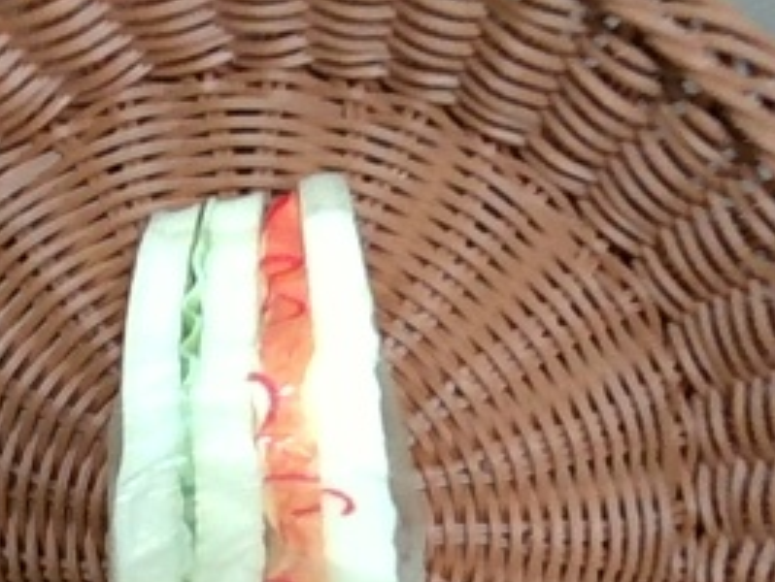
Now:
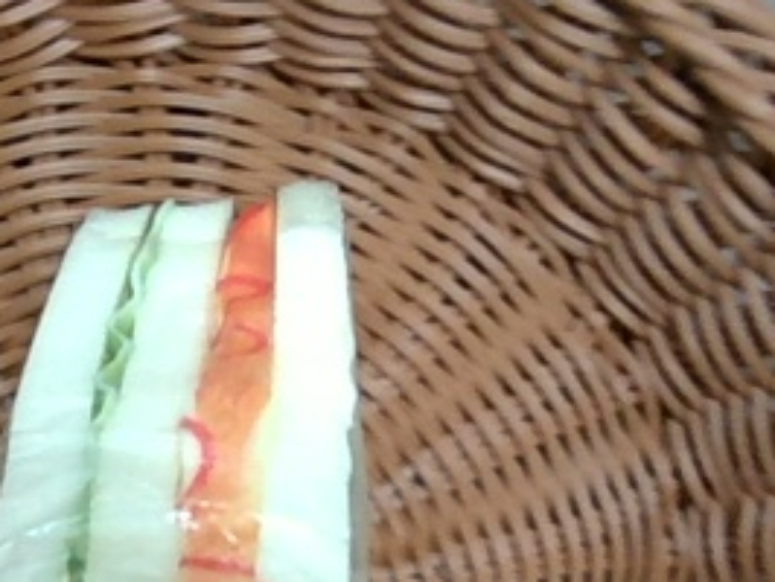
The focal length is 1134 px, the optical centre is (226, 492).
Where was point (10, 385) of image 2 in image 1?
[120, 351]
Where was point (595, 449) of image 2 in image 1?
[606, 354]
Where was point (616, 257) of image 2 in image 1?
[607, 192]
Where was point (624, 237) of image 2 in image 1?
[612, 174]
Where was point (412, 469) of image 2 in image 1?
[453, 384]
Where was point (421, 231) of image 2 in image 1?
[443, 188]
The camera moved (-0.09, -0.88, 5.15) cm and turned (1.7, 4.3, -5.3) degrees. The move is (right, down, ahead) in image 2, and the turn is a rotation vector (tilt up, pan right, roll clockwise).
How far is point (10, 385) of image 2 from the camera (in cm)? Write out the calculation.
In image 1: (120, 351)
Lens distortion: small
With the camera's turn undone = (120, 351) rotated by (-1.7, -4.3, 5.3) degrees = (46, 371)
Shift in x = 46 − 10 = 36 px
Pixels from centre = 46 − 226 = -180 px
Depth = (focal length × move right − pixels from centre × move ahead) / shift = (1134 × (-0.09) − (-180) × 5.15) / 36 = (-102.06 − (-927)) / 36 = 824.94 / 36 = 22.9 cm
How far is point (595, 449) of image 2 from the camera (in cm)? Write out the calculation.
In image 1: (606, 354)
Lens distortion: small
With the camera's turn undone = (606, 354) rotated by (-1.7, -4.3, 5.3) degrees = (522, 422)
Shift in x = 522 − 595 = -73 px
Pixels from centre = 522 − 226 = 296 px
Depth = (focal length × move right − pixels from centre × move ahead) / shift = (1134 × (-0.09) − 296 × 5.15) / (-73) = (-102.06 − 1524.4) / (-73) = -1626.46 / (-73) = 22.3 cm
